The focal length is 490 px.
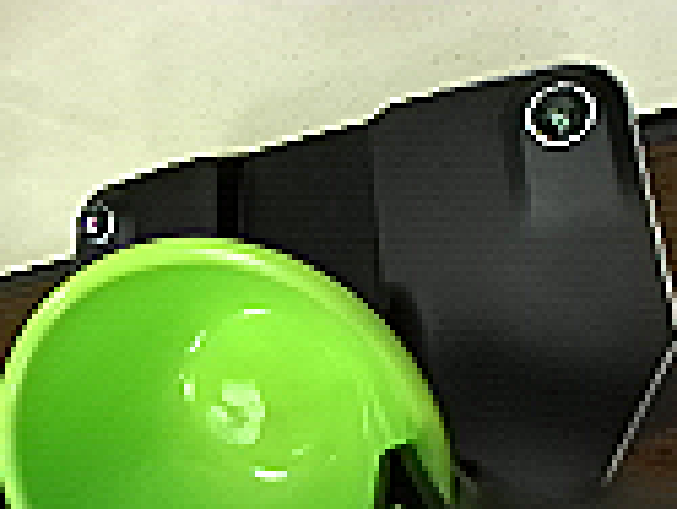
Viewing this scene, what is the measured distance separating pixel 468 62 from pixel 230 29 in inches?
16.01

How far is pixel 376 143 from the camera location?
0.48 metres

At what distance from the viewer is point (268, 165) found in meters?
0.60

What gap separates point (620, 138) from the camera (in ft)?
1.26

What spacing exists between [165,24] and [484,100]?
0.72m

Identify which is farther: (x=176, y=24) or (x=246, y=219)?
(x=176, y=24)

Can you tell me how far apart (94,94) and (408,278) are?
86.7 centimetres

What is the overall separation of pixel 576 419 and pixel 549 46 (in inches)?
21.16

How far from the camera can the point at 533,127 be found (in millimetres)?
411

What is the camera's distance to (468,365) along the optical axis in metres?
0.41

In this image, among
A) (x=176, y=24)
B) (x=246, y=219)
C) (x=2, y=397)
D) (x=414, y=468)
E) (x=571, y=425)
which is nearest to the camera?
(x=414, y=468)

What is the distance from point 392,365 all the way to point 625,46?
2.271 ft

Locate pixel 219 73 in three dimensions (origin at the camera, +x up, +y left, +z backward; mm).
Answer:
(324, 211, -882)

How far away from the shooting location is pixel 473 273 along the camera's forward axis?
419 millimetres

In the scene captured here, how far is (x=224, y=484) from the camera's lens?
163 millimetres

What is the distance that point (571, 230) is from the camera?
0.39m

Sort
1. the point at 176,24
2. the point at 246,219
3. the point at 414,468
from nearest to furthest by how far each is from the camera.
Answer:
the point at 414,468 → the point at 246,219 → the point at 176,24

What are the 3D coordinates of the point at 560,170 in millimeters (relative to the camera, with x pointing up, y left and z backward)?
(70, -185, -402)

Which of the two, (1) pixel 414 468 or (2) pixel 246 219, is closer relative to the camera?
(1) pixel 414 468

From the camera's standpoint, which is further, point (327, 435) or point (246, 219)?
point (246, 219)

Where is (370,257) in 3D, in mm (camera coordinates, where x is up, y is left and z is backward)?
(-3, -33, -490)

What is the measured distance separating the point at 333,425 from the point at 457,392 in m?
0.27

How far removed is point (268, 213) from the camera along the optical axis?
583mm
